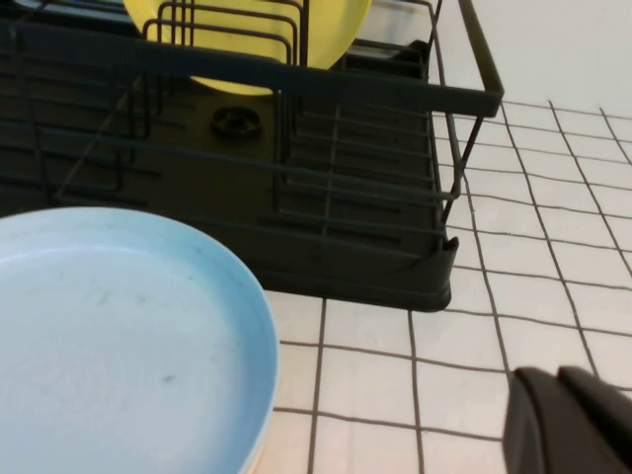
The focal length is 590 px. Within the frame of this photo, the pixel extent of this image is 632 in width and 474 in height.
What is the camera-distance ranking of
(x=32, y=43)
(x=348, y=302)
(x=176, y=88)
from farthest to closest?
(x=176, y=88)
(x=348, y=302)
(x=32, y=43)

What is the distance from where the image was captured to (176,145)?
1.384ft

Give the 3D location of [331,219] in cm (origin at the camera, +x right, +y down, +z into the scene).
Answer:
(1.4, -1.5, 36.9)

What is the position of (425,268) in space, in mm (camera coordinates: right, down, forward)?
(64, 14, 328)

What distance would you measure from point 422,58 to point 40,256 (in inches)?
15.19

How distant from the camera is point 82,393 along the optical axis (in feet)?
0.827

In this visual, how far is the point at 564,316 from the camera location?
1.182 feet

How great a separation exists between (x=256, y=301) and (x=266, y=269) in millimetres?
60

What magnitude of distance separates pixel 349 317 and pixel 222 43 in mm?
262

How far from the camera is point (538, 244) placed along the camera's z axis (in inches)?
16.24

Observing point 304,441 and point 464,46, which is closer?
point 304,441

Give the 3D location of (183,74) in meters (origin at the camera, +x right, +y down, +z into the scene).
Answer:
(-0.055, -0.075, 0.265)

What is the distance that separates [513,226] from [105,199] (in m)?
0.275

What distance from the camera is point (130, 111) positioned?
0.418 metres

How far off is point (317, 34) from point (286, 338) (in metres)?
0.269

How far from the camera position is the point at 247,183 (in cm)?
39.2

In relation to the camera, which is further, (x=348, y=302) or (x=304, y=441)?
(x=348, y=302)

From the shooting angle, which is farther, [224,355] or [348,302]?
[348,302]

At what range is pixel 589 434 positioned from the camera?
8.7 cm

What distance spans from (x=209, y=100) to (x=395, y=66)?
6.93 inches

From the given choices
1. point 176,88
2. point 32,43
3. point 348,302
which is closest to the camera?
point 32,43

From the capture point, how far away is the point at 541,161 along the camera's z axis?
498 millimetres

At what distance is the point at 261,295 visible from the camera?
0.897 ft
